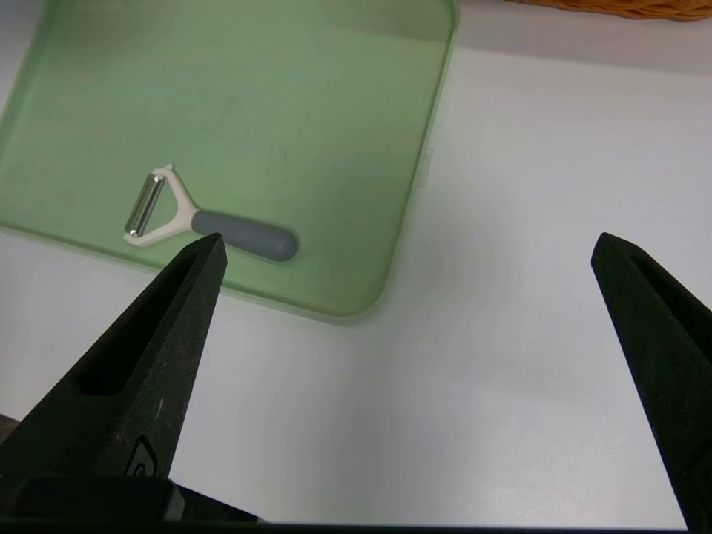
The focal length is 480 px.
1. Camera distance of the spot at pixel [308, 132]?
~37.8 cm.
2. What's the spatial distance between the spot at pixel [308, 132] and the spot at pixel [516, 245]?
~18.0 cm.
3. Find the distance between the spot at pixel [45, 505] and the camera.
~5.6 cm.
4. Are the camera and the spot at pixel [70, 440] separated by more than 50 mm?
Yes.
